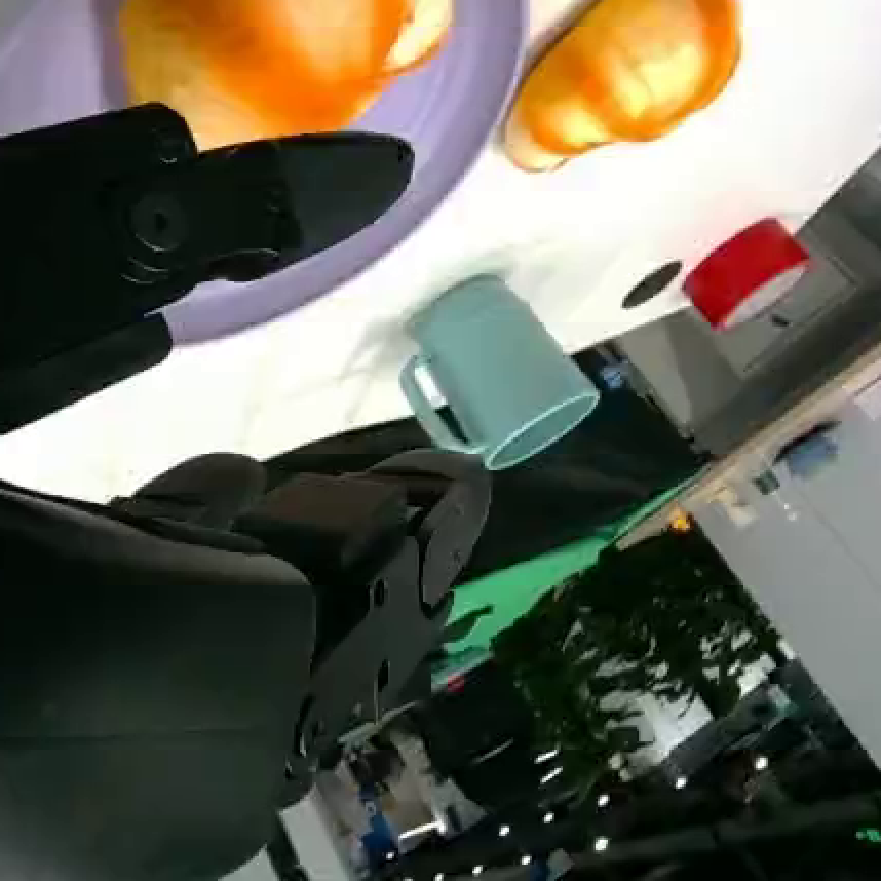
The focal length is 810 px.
Judging by the image, how wide do you think the mug is, in millimeters? 89
What's the distance to the mug from the camera position, in millimeters? 443
